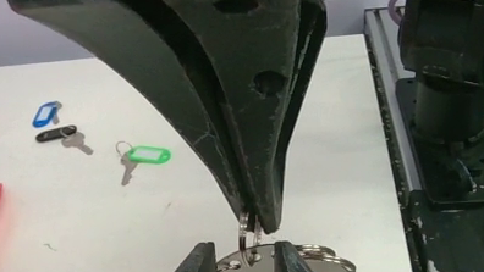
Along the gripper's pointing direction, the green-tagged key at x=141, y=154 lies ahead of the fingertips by 27.3 cm.
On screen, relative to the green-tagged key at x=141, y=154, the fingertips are lower.
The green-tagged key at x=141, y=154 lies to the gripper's left.
